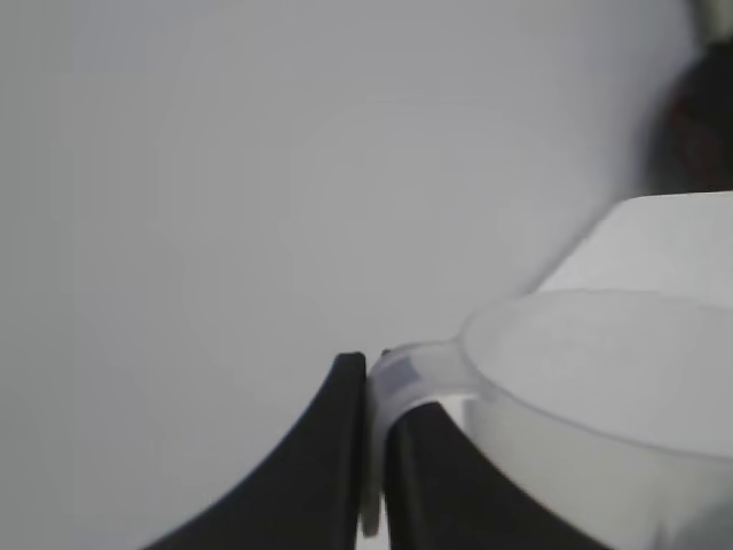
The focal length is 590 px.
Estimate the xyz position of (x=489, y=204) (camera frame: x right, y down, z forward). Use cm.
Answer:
(11.0, -5.3, 56.5)

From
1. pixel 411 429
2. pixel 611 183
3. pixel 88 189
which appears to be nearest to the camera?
pixel 411 429

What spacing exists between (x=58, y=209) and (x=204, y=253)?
87 mm

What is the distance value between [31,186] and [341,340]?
0.232 metres

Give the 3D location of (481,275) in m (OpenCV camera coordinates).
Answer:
(0.103, 0.015, 0.565)

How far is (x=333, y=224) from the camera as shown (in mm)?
448

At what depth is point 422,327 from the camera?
1.686 feet

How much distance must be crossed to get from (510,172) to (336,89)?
221 millimetres

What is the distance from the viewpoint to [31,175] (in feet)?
1.041

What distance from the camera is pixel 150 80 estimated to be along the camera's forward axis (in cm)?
35.3

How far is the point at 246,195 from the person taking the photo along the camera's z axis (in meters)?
0.399

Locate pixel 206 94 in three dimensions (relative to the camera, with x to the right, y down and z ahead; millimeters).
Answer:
(-106, -104, 375)

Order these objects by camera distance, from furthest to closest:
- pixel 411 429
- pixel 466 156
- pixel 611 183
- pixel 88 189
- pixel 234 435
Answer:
pixel 611 183
pixel 466 156
pixel 234 435
pixel 88 189
pixel 411 429

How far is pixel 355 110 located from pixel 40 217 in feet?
0.754

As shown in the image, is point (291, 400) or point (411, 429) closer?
point (411, 429)

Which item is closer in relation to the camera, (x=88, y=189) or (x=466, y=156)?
(x=88, y=189)

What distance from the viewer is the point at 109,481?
1.125 feet

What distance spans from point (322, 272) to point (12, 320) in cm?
20.1

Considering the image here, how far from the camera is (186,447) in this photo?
37.3 cm

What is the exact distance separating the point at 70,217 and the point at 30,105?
61 millimetres

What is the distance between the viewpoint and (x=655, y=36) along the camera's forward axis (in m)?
0.752

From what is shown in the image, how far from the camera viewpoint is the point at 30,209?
1.038 feet

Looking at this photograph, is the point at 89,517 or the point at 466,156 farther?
the point at 466,156
